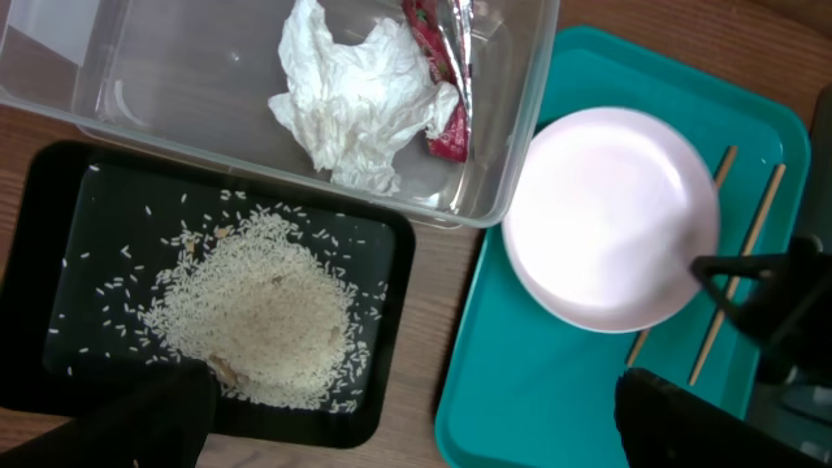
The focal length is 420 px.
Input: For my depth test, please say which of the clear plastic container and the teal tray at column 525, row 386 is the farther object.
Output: teal tray
